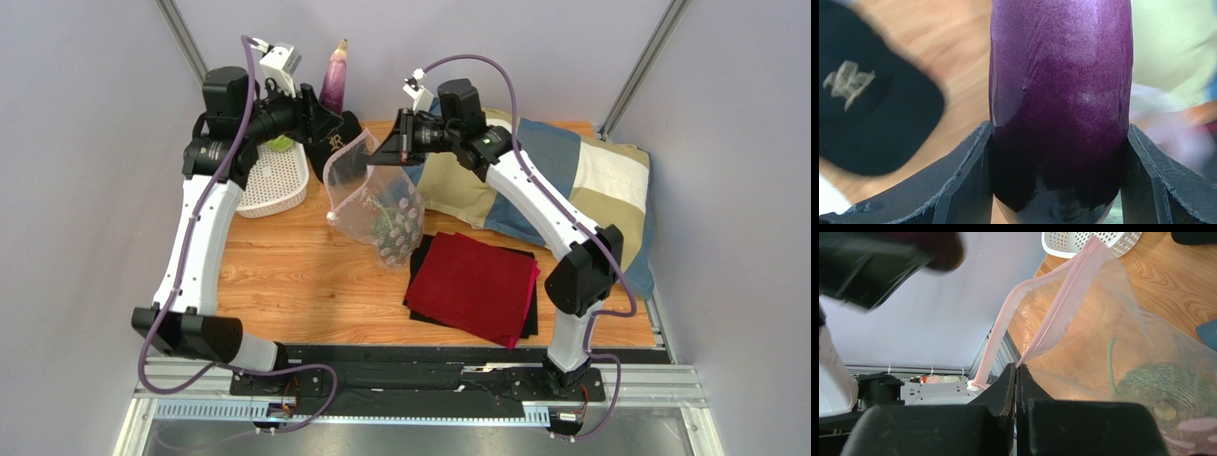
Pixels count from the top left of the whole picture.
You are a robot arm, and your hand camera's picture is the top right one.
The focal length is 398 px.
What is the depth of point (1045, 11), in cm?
10.4
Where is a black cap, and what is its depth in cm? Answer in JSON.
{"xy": [835, 94], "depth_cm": 44.8}
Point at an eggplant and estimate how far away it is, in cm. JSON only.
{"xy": [1060, 34], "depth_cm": 10.5}
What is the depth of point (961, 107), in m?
0.548
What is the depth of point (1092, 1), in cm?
10.5
